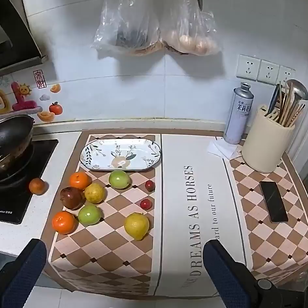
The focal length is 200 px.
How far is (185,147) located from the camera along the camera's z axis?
0.752 metres

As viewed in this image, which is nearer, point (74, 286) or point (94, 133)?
point (74, 286)

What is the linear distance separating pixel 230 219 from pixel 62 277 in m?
0.528

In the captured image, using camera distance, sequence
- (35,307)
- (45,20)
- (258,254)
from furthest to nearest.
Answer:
(35,307) → (45,20) → (258,254)

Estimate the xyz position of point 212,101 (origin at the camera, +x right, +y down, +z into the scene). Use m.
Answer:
(0.233, -0.209, 0.753)

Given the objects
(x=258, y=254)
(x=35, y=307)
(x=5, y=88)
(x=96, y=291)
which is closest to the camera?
(x=258, y=254)

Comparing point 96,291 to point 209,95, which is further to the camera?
point 209,95

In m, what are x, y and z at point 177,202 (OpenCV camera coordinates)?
(0.070, 0.137, 0.573)

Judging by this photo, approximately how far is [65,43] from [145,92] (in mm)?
348

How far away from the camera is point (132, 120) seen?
81.2cm

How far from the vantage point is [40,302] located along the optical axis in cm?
85.1

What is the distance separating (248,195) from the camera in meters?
0.592

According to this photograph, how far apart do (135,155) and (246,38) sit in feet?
1.934

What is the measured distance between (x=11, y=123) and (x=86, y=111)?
0.328m

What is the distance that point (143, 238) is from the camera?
0.486 meters

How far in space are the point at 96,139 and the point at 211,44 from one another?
552mm

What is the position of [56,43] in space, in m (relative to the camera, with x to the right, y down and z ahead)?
(-0.319, -0.403, 0.575)

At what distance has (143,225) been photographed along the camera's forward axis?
0.467 metres

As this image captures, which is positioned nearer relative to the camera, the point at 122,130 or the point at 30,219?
the point at 30,219

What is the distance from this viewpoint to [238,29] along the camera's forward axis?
544 mm

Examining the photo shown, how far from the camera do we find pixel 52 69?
64.5 centimetres

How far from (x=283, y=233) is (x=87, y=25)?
88.4cm

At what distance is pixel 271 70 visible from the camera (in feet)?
2.052
